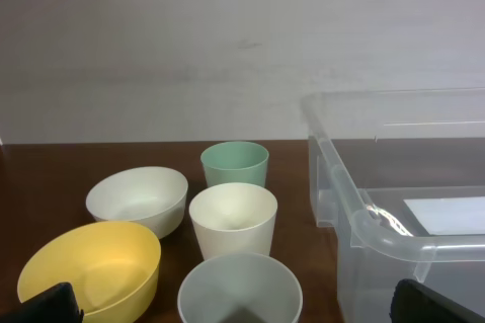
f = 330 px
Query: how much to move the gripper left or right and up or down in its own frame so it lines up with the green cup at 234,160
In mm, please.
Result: The sideways and vertical offset from the gripper's axis to the green cup at 234,160 is 7 mm to the left and 83 mm down.
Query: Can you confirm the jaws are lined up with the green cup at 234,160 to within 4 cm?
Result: no
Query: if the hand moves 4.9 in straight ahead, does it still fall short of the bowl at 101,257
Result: yes
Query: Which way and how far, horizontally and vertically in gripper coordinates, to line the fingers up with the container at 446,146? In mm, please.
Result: The in-plane displacement from the gripper axis to the container at 446,146 amounts to 260 mm to the right and 67 mm down.
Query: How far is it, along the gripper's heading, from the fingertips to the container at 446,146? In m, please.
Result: Estimated 0.319 m.
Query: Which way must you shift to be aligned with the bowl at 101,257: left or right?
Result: Left.
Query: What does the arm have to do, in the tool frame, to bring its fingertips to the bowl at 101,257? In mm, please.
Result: In the end effector's own frame, reaching the bowl at 101,257 takes a move of 144 mm to the left, 148 mm down and 202 mm forward.
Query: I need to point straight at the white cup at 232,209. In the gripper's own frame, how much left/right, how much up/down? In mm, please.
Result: In gripper coordinates, pointing the fingers straight at the white cup at 232,209 calls for a shift of 7 mm to the left and 97 mm down.
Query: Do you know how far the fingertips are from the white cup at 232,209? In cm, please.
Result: The fingertips are 23.6 cm from the white cup at 232,209.
